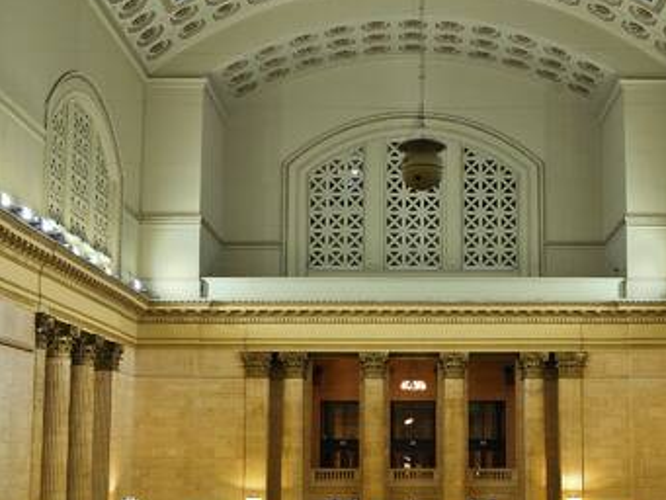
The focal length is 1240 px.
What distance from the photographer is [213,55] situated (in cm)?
3449

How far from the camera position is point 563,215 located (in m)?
36.9

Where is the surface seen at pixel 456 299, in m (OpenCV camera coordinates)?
(3.42, 1.39, 34.23)

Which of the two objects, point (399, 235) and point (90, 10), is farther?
point (399, 235)

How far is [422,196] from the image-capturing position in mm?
37165

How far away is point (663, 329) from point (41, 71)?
1777 centimetres

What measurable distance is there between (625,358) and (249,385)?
10443 millimetres

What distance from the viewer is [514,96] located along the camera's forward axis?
37.5m

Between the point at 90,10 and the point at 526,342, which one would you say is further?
the point at 526,342

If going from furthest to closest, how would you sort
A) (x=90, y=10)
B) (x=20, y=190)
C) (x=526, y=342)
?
(x=526, y=342) > (x=90, y=10) > (x=20, y=190)

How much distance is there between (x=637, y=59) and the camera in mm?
33730

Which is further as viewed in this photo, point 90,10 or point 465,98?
point 465,98

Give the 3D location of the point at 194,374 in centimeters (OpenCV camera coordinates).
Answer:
(-380, 342, 3430)

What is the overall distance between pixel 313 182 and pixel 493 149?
554cm

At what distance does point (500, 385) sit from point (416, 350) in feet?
21.6

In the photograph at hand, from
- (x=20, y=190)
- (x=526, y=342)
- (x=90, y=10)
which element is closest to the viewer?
(x=20, y=190)

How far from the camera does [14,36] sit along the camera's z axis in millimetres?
23847

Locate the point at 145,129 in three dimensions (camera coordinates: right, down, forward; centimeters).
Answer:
(-511, -328, 3438)

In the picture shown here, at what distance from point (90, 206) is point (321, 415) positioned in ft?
44.3

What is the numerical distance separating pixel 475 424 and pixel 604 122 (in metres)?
10.8

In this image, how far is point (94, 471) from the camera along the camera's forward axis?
101ft

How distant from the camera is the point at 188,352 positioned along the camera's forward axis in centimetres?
3435

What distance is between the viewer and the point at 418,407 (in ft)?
132
